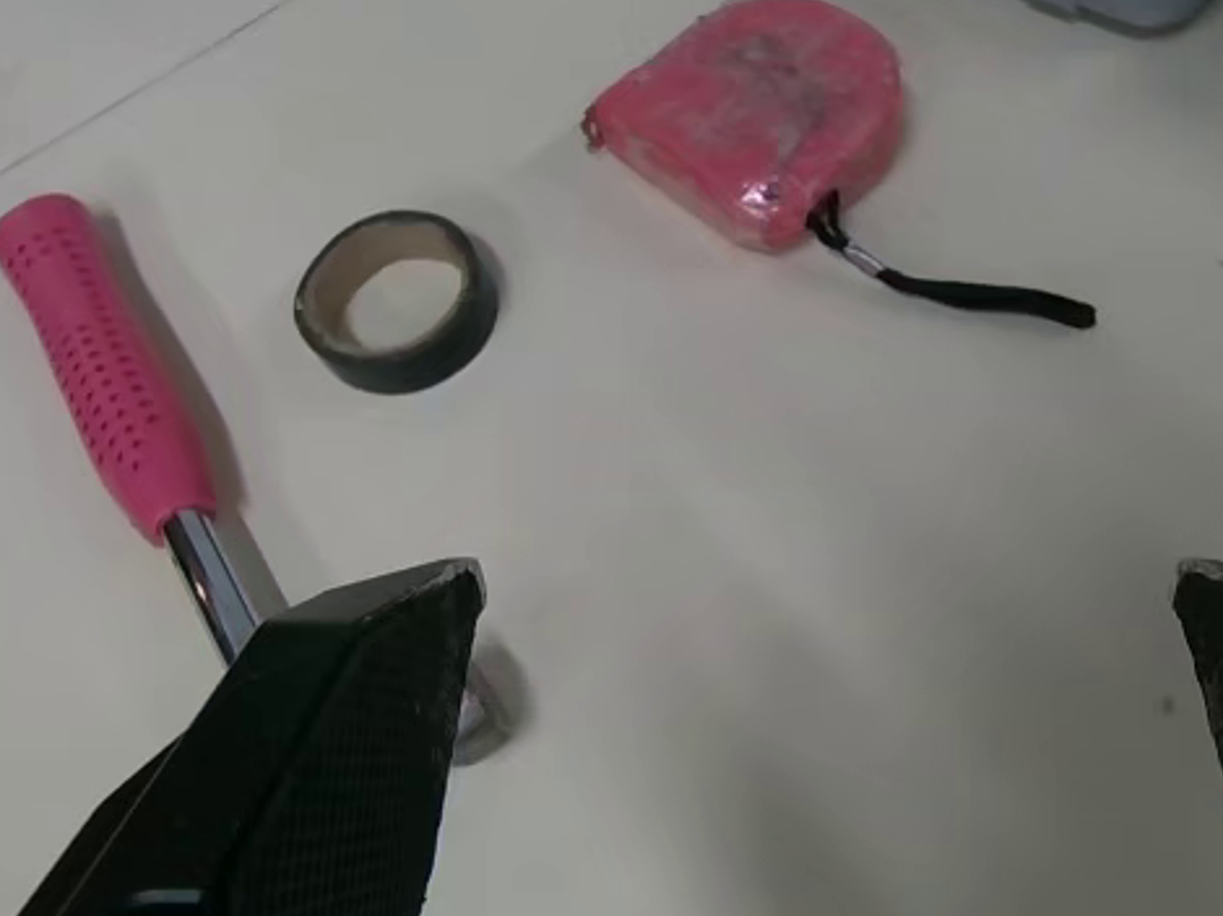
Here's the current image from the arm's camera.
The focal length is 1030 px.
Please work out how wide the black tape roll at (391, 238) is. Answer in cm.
4.1 centimetres
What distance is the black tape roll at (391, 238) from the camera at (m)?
0.237 metres
